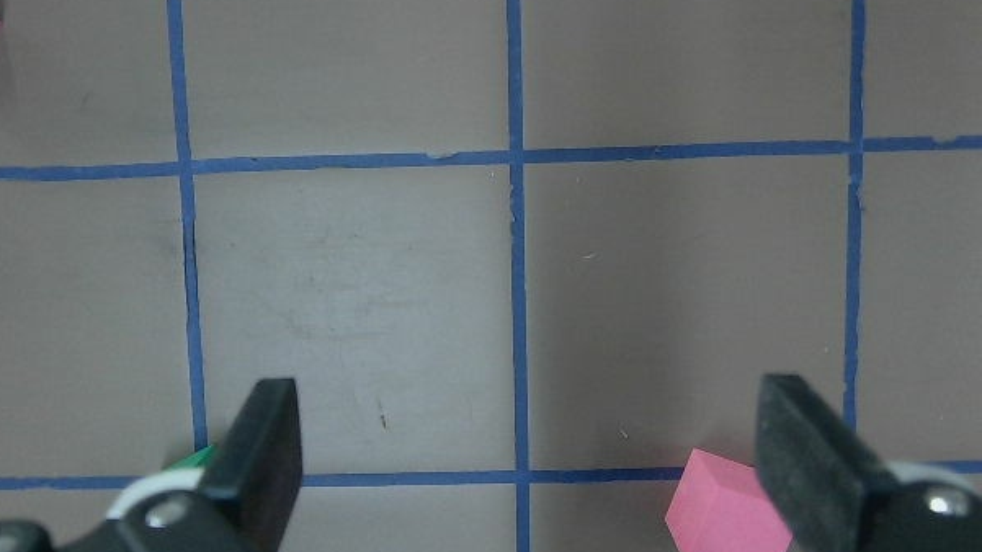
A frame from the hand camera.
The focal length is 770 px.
Could you work out how far sideways the hand has to go to line up with the pink cube near (729,533)?
A. 0.151 m left
B. 0.151 m right
-> B
how far ahead of the gripper tips is the pink cube near (729,533) along its axis
A. 0.871 m
B. 0.613 m
C. 0.303 m
D. 0.431 m
-> C
up or down, tool frame, gripper line to the pink cube near (729,533), how far
A. 0.242 m down
B. 0.242 m up
-> A
